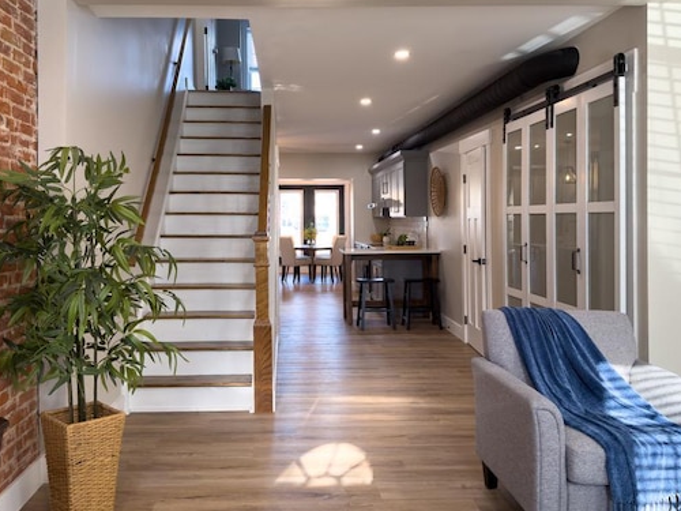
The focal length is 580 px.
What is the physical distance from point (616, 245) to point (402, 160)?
4.86m

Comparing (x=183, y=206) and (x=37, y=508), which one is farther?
(x=183, y=206)

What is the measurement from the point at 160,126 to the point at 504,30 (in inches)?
132

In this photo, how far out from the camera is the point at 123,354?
8.69ft

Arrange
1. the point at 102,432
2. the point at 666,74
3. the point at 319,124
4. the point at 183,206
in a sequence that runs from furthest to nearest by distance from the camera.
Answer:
1. the point at 319,124
2. the point at 183,206
3. the point at 666,74
4. the point at 102,432

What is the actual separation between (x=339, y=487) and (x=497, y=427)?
869 mm

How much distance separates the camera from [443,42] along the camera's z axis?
4.03 m

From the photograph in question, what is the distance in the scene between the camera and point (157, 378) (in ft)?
13.9

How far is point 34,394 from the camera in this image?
2977mm

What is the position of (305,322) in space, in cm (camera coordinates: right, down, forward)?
(-45, 86, 759)

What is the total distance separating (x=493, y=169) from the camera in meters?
5.55

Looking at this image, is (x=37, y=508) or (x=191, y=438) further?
(x=191, y=438)

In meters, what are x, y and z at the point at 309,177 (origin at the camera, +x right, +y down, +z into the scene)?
(-0.57, -1.43, 10.70)

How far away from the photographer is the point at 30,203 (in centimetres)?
249

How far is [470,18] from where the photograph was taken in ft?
11.6

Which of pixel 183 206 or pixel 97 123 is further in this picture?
pixel 183 206

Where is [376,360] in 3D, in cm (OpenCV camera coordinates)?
(34, 99, 559)

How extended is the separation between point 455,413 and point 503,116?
2.67 metres

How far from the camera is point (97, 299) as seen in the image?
2.39 meters

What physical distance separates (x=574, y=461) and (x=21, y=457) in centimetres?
249

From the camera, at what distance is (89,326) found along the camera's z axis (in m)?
2.59

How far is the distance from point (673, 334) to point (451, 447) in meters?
1.38

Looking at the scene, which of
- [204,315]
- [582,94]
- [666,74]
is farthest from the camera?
[204,315]
